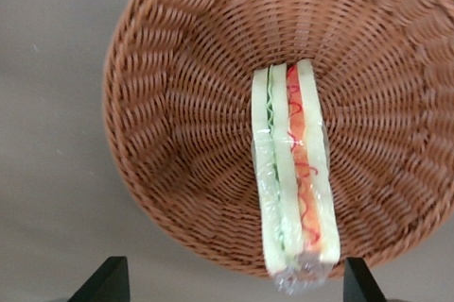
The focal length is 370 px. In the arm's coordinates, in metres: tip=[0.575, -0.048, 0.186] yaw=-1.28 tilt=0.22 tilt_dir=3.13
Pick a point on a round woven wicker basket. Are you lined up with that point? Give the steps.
Round woven wicker basket: pixel (198, 141)
Going straight down, the gripper lands at: (257, 166)
Offset right in the image ≈ -0.060 m
Offset up in the image ≈ -0.009 m, ignoring height (the point only appears above the landing spot because of the viewpoint)
Image right, in the arm's axes = (cos(yaw), sin(yaw)) = (cos(-1.28), sin(-1.28)) = (0.287, -0.958)
Image up, in the arm's axes = (-sin(yaw), cos(yaw)) = (0.958, 0.287)
Move = offset right × image right + offset up × image up = -0.060 × (0.287, -0.958) + (-0.009) × (0.958, 0.287) = (-0.026, 0.055) m
Goal = tip + move = (0.575, -0.048) + (-0.026, 0.055) = (0.549, 0.007) m
Length of the move = √((-0.026)² + 0.055²) = 0.061 m
Lined up (within 0.02 m)? 0.061 ≥ 0.02, so no
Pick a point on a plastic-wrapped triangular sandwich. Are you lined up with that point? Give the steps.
Plastic-wrapped triangular sandwich: pixel (293, 170)
Going straight down, the gripper lands at: (257, 166)
Offset right in the image ≈ 0.025 m
Offset up in the image ≈ 0.000 m
Image right, in the arm's axes = (cos(yaw), sin(yaw)) = (cos(-1.28), sin(-1.28)) = (0.287, -0.958)
Image up, in the arm's axes = (-sin(yaw), cos(yaw)) = (0.958, 0.287)
Move = offset right × image right + offset up × image up = 0.025 × (0.287, -0.958) + 0.000 × (0.958, 0.287) = (0.007, -0.024) m
Goal = tip + move = (0.575, -0.048) + (0.007, -0.024) = (0.582, -0.072) m
Length of the move = √(0.007² + (-0.024)²) = 0.025 m
Lined up (within 0.02 m)? 0.025 ≥ 0.02, so no
